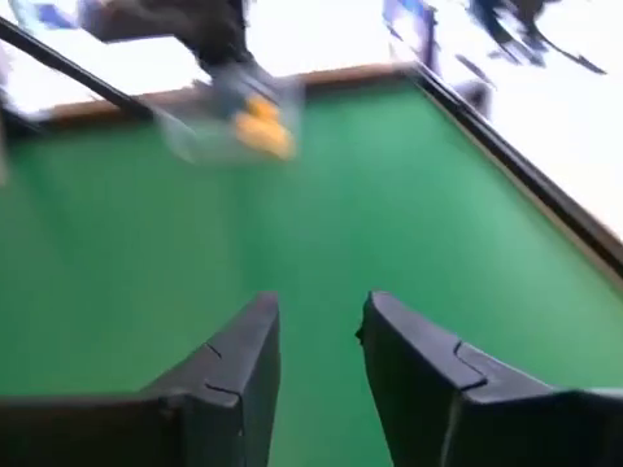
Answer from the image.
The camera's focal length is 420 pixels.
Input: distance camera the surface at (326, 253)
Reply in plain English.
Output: 468 mm or so.
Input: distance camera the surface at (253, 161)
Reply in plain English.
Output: 602 mm or so.
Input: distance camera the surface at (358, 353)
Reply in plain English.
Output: 378 mm or so.
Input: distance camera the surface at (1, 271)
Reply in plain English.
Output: 452 mm or so.
